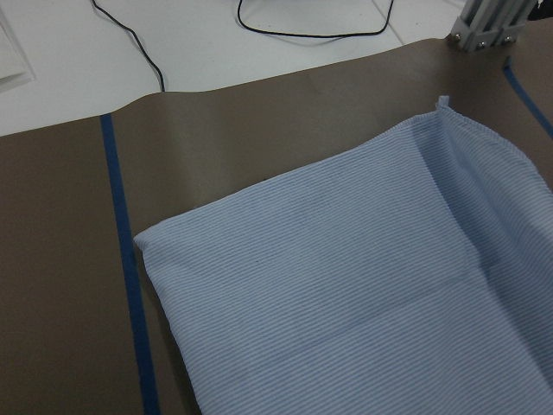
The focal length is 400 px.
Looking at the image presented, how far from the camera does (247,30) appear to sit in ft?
1.96

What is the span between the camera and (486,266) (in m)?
0.31

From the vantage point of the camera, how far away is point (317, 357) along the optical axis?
275 mm

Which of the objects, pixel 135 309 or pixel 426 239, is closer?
pixel 135 309

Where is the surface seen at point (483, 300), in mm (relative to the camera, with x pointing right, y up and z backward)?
(153, -67, -298)

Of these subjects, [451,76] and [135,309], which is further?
[451,76]

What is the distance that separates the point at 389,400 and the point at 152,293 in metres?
0.18

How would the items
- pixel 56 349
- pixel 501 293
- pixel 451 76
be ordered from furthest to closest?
pixel 451 76, pixel 501 293, pixel 56 349

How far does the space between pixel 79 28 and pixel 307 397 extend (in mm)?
596

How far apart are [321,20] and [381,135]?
0.33m

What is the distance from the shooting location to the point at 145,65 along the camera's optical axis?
1.825ft

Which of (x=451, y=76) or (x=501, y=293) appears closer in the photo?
(x=501, y=293)

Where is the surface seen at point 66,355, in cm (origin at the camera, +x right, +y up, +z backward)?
(-14.2, -9.9, -27.1)

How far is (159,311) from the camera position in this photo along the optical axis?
28.7cm

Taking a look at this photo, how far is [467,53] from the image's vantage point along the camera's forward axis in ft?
1.39

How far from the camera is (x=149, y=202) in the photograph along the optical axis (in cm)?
33.0

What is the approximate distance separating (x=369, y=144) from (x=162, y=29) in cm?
39.8

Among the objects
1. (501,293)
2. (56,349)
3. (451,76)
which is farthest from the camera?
(451,76)

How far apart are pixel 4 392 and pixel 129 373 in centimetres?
7.9

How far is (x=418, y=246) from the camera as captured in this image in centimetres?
31.7

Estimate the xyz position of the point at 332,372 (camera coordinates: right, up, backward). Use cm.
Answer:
(3.7, -10.9, -27.0)

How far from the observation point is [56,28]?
0.59 m

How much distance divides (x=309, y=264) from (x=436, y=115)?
0.641 ft
